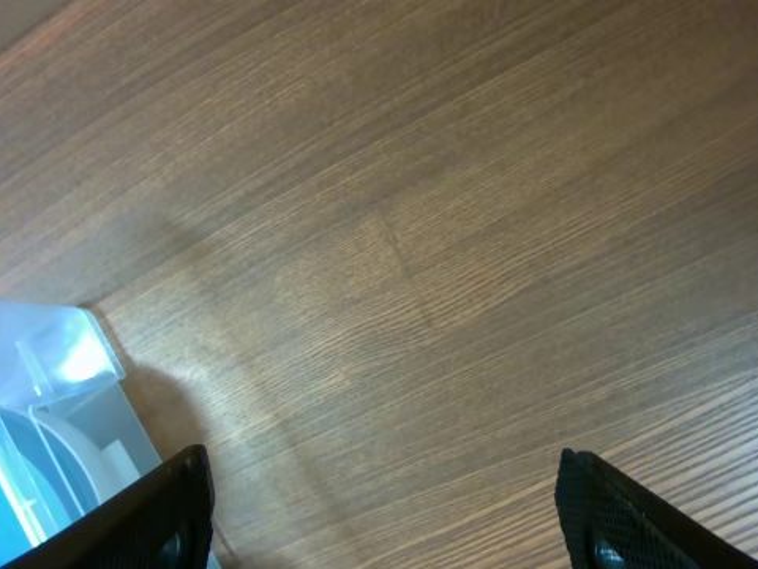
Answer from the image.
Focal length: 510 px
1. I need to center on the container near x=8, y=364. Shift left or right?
Left.
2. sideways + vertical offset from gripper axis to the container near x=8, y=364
Left: 0.239 meters, then down: 0.103 meters.
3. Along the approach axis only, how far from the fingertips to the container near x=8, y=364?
0.187 meters.
